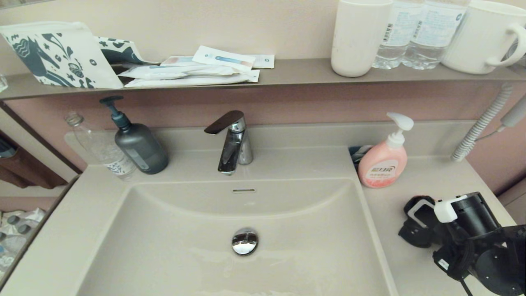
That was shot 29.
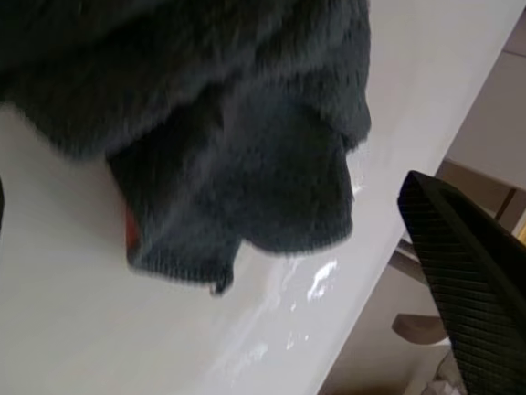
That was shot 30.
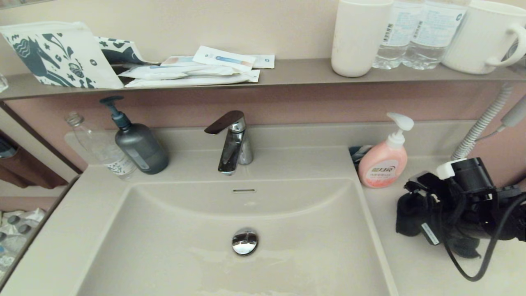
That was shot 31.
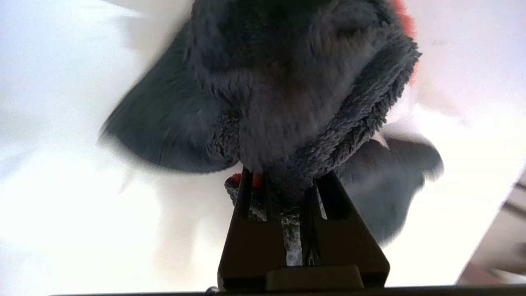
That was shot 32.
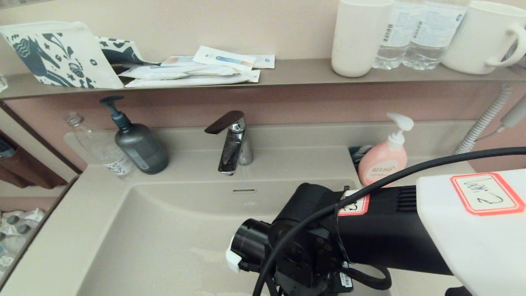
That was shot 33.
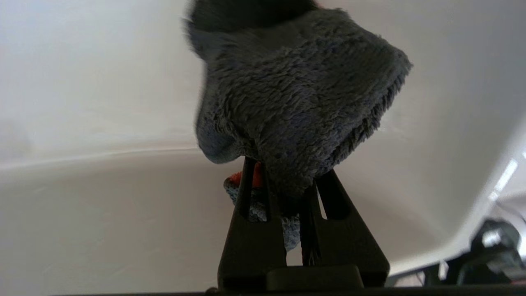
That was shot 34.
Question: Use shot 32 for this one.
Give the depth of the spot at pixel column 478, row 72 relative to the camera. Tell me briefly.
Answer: It's roughly 16.5 cm from the lens.

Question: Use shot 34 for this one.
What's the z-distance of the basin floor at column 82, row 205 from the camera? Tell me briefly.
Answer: Looks like 21.1 cm.

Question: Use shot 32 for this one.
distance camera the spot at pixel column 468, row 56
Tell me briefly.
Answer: Its depth is about 15.8 cm.

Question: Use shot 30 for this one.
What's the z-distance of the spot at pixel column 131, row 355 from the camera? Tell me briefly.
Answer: It's about 19.3 cm away.

